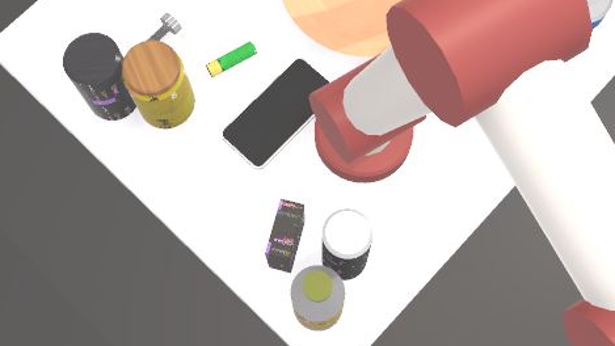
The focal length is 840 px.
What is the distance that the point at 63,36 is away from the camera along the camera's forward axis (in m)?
1.090

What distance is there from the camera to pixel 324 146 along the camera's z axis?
1.004 meters

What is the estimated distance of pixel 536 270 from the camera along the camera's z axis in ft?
6.282

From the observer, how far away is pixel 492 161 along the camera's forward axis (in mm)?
1032

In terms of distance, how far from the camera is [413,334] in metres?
1.877

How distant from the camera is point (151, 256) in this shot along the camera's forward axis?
6.350 ft

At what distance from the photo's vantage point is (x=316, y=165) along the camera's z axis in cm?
103.3

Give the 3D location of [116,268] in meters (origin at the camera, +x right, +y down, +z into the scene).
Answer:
(-0.439, 0.218, 1.929)

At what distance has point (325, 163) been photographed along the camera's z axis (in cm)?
101.7

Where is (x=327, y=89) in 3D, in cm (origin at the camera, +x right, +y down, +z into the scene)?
(2.1, -9.1, 91.8)
